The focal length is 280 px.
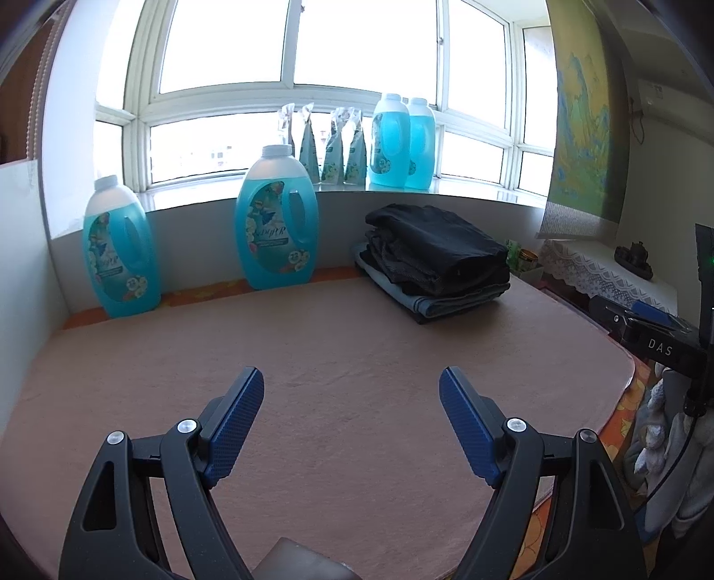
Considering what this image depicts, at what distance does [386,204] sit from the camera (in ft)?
2.072

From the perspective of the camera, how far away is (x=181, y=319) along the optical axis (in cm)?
42.2

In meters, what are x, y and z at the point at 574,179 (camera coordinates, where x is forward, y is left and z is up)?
(0.831, -0.985, 0.514)

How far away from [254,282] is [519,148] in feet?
6.870

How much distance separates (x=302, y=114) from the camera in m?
0.604

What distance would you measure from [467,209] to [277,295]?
1.940 ft

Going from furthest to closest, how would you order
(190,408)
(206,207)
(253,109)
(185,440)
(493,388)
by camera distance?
(253,109) → (206,207) → (493,388) → (190,408) → (185,440)

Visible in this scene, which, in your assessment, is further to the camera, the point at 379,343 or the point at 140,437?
the point at 379,343

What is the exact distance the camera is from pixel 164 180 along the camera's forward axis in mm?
1013

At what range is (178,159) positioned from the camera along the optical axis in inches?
39.48

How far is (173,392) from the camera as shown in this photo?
27.8 centimetres

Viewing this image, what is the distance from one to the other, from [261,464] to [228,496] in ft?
0.160

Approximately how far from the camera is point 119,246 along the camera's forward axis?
373 mm

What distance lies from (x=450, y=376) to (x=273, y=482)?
20.3 centimetres

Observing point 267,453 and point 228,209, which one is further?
point 228,209

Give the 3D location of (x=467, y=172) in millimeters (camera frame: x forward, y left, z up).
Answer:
(1637, -802, 844)

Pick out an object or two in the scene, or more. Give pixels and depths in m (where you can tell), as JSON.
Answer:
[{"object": "bare pink mat", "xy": [339, 357], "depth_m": 0.367}, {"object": "window sill", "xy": [446, 190]}]

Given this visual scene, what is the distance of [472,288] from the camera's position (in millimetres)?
473
